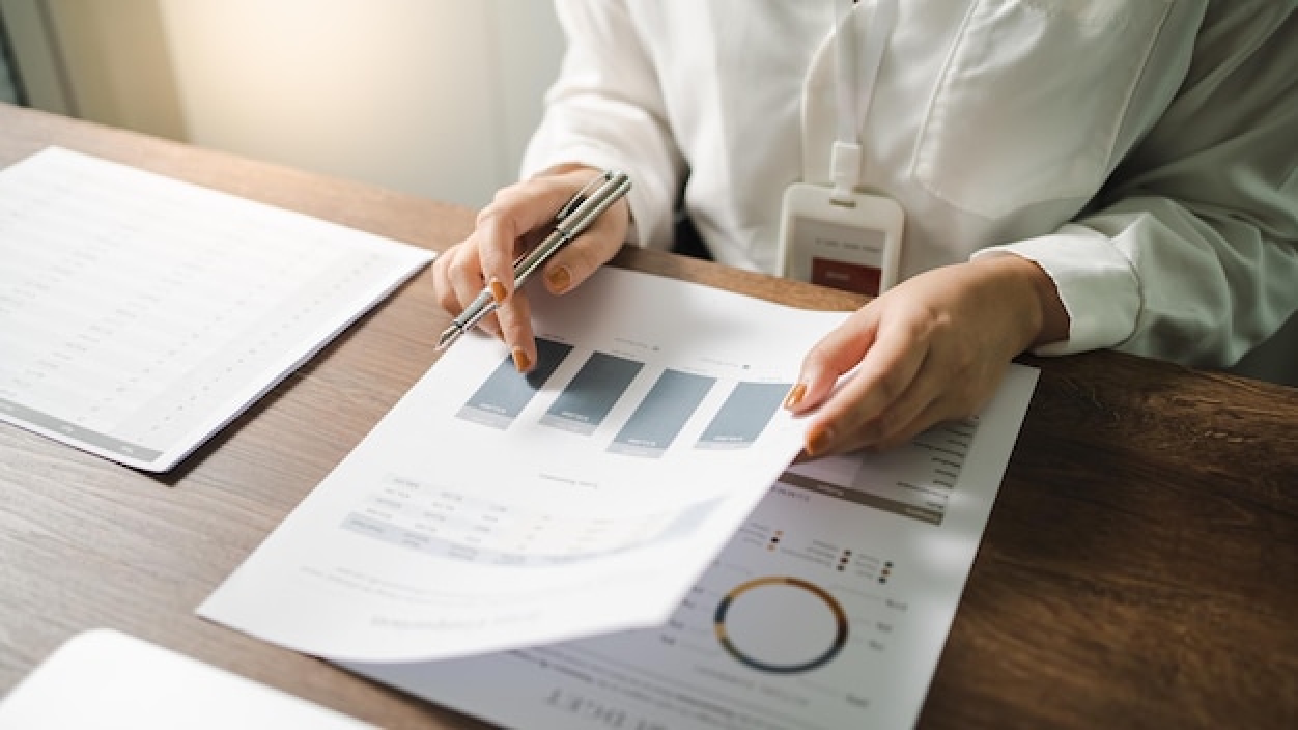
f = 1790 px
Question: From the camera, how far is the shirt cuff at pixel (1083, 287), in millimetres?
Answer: About 842 millimetres from the camera.

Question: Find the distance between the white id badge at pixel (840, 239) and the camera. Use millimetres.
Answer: It's about 997 millimetres away.

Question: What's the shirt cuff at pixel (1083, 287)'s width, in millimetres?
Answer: Probably around 62 millimetres.

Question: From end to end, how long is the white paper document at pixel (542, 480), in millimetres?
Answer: I make the white paper document at pixel (542, 480) about 287 millimetres.

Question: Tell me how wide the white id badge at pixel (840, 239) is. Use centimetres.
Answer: Roughly 7 centimetres.

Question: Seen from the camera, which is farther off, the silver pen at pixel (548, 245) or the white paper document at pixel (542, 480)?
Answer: It would be the silver pen.

